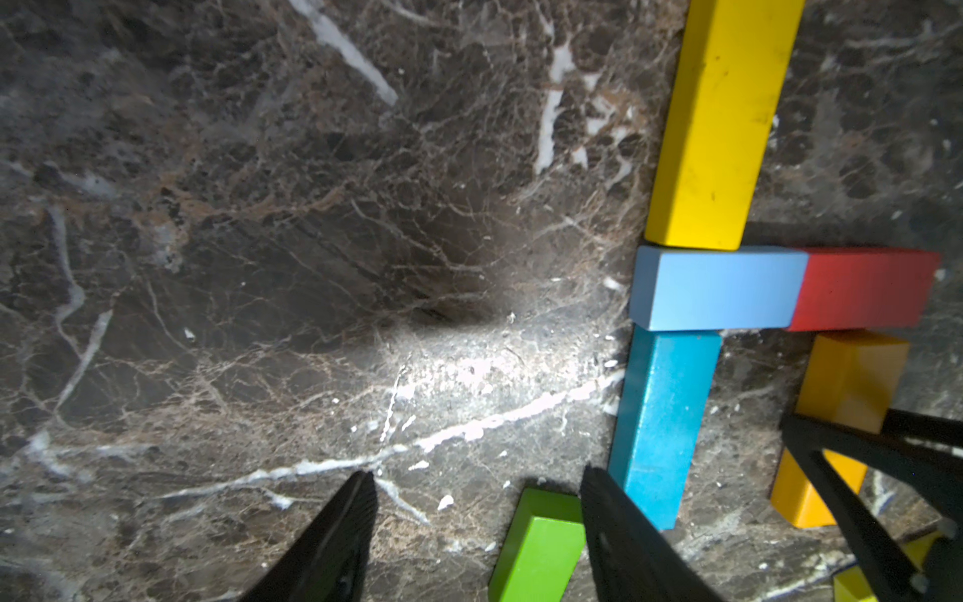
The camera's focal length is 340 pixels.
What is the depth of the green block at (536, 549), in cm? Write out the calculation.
True size ~ 3.3 cm
Edge pixels: (506, 538), (576, 564)
Size in pixels = sqrt((576 - 506)**2 + (564 - 538)**2) = 75 px
Depth = focal length * true size / size in pixels = 340 * 3.3 / 75 = 15.0 cm
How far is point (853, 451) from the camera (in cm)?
13.2
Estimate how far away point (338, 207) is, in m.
0.118
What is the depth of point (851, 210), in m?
0.140
